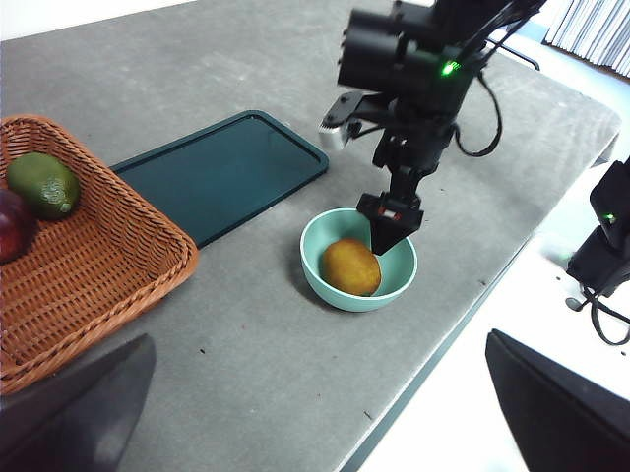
Of the two, the point at (77,127) and the point at (609,238), which one is farther back?
the point at (77,127)
I'd like the distance from the camera to the point at (476,211).
60.7 cm
Give me the range from the camera to the point at (117,252).
45.7 cm
Please report the distance between the lens and the point at (570,251).
57.7 cm
From the camera, how far is the point at (74,388)?
9.2 cm
